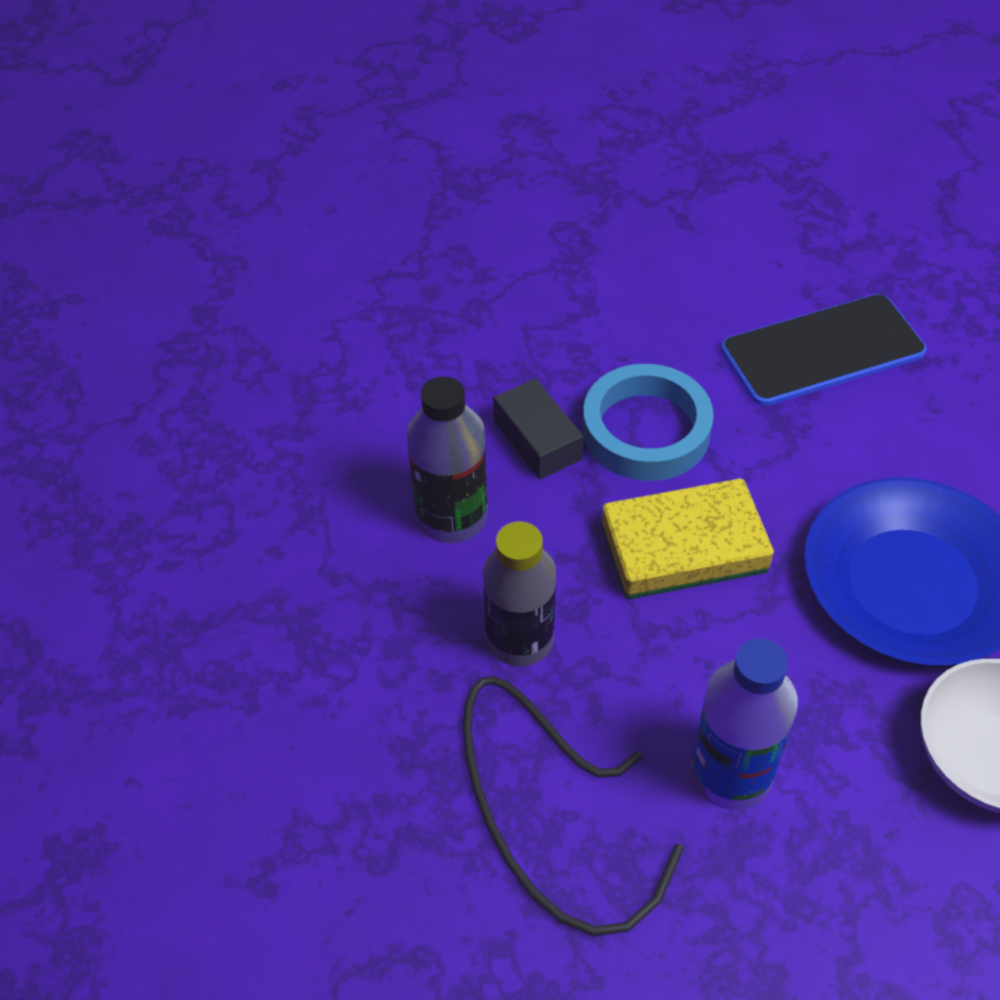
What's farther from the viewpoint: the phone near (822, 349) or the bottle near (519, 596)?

phone

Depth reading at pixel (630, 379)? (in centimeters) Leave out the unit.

107.9

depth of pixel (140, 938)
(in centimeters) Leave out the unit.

83.3

